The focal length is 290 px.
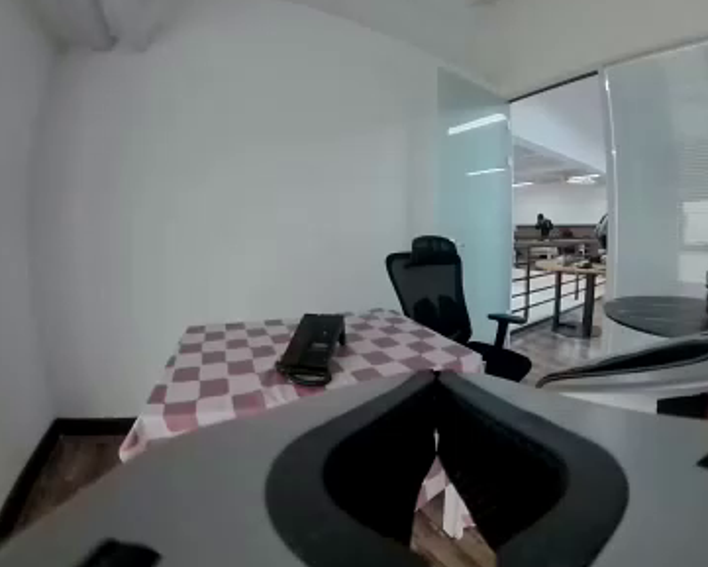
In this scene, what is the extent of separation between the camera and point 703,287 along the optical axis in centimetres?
102.4

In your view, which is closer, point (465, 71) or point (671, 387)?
point (671, 387)

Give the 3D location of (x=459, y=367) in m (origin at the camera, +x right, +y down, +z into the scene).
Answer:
(0.265, 0.228, 0.739)

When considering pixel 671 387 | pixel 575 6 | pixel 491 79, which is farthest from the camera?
pixel 491 79

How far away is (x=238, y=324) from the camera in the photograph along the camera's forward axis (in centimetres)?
112.3

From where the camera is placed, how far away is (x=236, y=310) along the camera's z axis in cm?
163.8

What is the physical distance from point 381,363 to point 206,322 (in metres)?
1.169

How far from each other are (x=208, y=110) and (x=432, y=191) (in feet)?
4.887

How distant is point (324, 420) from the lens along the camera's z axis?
8.0cm

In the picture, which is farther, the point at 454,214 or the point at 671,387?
the point at 454,214

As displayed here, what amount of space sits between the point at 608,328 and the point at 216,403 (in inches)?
89.41

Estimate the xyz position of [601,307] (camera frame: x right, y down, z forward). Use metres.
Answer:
(2.549, 0.364, 2.456)

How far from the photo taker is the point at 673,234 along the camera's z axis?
1137 millimetres

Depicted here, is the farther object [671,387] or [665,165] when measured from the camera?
[665,165]

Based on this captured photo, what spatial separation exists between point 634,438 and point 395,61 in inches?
89.85

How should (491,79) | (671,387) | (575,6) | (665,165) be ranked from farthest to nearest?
(491,79)
(575,6)
(665,165)
(671,387)

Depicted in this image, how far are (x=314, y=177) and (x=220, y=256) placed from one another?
2.191 ft

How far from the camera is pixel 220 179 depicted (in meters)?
1.488

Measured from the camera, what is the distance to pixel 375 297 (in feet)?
6.415

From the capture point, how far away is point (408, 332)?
0.999 m

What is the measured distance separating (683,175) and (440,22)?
7.725 feet

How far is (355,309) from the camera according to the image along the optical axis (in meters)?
1.913

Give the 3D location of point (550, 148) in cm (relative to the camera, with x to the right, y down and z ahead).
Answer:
(168.9, -116.5, 202.0)
